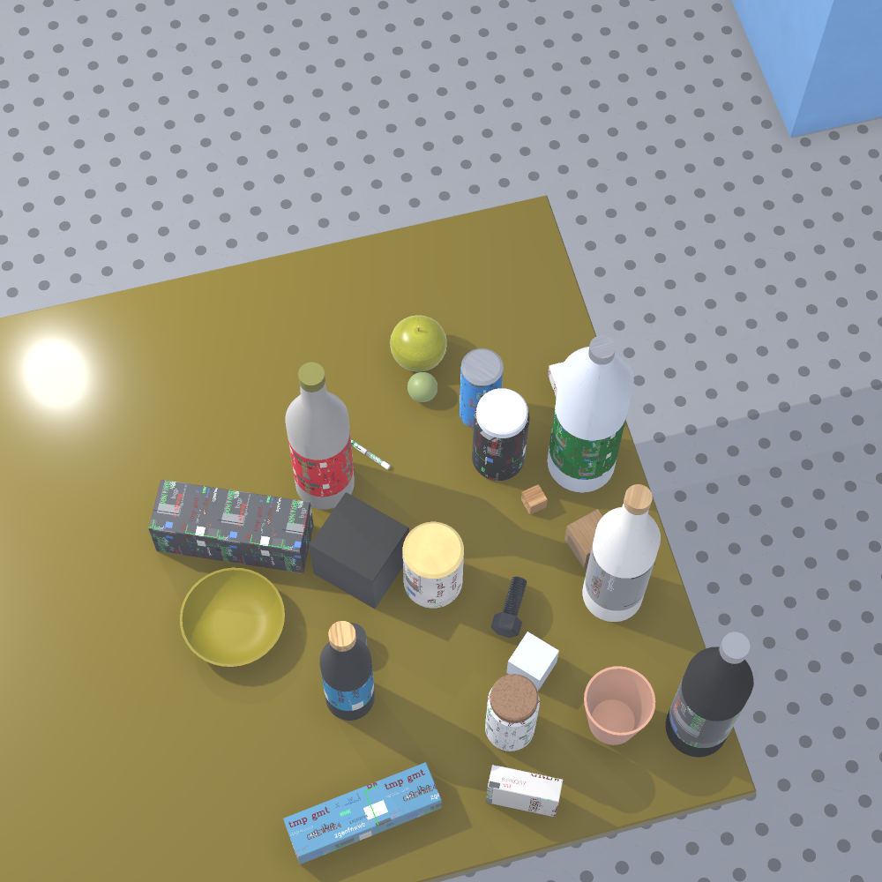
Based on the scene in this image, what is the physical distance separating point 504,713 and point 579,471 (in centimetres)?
35.6

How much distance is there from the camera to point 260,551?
7.161 feet

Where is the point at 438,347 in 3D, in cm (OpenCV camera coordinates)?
(-0.3, -12.2, 230.8)

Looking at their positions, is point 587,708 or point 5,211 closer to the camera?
point 587,708

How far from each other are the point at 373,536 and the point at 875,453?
118.2cm

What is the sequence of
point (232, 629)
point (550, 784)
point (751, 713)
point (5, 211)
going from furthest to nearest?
point (5, 211) → point (751, 713) → point (232, 629) → point (550, 784)

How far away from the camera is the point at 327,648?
79.17 inches

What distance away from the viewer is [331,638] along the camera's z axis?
76.71 inches

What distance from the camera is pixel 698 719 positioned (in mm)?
2005

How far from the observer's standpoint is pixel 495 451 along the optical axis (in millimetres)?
2201

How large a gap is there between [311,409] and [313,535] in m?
0.248

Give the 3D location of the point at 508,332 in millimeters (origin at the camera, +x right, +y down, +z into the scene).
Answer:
(91, -146, 2381)

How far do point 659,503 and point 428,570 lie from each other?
92.2cm

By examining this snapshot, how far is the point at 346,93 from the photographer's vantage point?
3310 millimetres

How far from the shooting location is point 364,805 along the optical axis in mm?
2063

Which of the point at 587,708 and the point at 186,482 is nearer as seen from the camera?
the point at 587,708

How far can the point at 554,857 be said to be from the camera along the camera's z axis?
106.13 inches
